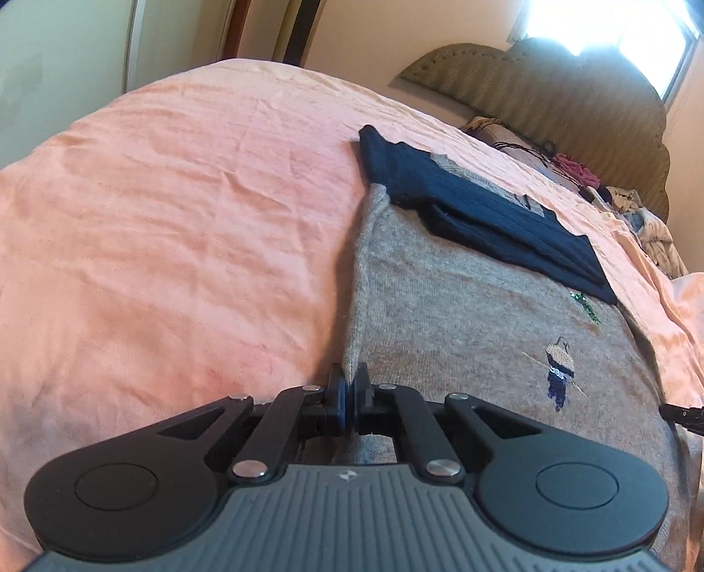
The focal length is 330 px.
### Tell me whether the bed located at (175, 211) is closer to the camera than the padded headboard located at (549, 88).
Yes.

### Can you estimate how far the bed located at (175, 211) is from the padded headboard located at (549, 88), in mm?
Around 1647 mm.

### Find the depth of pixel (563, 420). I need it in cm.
Around 18.0 cm.

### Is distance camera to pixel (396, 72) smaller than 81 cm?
No.

